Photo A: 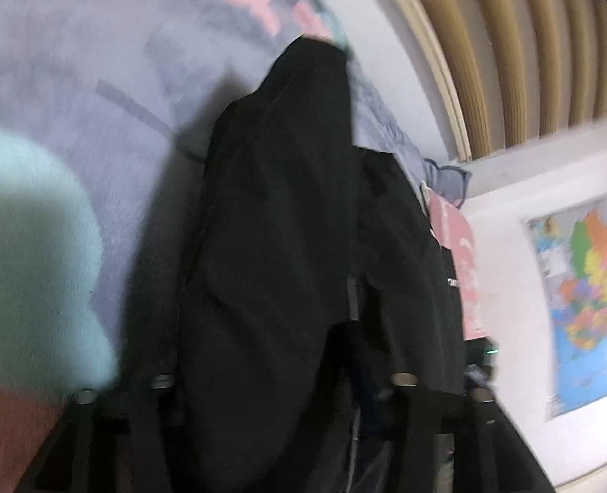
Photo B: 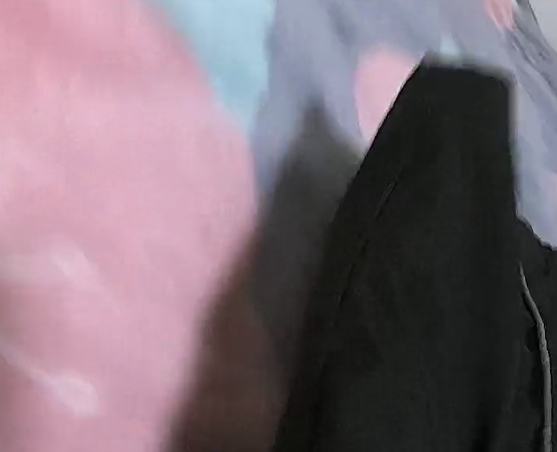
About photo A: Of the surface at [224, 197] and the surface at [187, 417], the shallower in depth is the surface at [187, 417].
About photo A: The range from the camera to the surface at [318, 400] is 9 centimeters.
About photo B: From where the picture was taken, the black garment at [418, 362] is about 10 centimeters away.
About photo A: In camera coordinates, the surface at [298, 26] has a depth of 35 centimeters.
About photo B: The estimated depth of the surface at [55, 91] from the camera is 13 centimeters.
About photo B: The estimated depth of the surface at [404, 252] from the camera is 11 centimeters.
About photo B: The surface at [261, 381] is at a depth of 14 centimeters.
